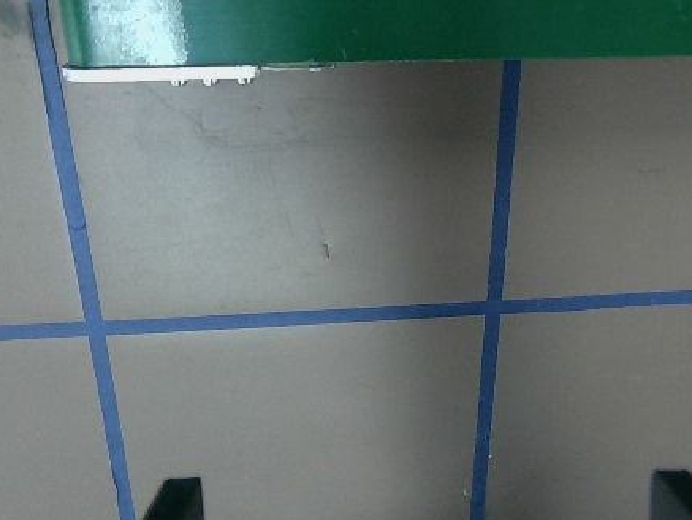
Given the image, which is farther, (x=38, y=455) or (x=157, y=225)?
(x=38, y=455)

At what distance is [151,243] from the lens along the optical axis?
0.42 metres

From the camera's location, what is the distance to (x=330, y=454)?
1.625 ft

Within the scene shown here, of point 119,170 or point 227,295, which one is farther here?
point 227,295

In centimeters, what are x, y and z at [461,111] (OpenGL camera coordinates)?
(6.3, 8.1, -39.7)

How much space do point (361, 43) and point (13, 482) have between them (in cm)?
37.1

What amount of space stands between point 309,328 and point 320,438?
0.275 feet

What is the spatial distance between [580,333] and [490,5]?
0.24 metres

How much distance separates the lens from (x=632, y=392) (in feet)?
1.61

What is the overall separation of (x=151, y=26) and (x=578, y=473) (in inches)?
16.14

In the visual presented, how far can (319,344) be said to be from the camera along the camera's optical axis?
0.46 meters

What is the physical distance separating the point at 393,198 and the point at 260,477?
0.708ft

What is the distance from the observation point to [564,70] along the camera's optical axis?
0.39 meters

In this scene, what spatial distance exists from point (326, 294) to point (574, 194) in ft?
0.52

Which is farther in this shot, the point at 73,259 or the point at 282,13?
the point at 73,259

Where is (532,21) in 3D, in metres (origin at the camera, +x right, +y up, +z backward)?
(0.080, 0.101, -0.305)

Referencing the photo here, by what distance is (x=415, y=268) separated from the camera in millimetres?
438

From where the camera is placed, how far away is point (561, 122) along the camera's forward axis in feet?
1.32

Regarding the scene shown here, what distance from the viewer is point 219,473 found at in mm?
496

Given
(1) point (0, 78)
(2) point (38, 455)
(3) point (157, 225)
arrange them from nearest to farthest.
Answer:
1. (1) point (0, 78)
2. (3) point (157, 225)
3. (2) point (38, 455)

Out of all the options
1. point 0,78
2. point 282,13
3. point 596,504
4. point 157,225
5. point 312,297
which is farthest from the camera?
point 596,504

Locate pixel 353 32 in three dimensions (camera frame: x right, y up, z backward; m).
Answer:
(0.003, 0.095, -0.303)

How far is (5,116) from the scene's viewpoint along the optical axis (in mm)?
382
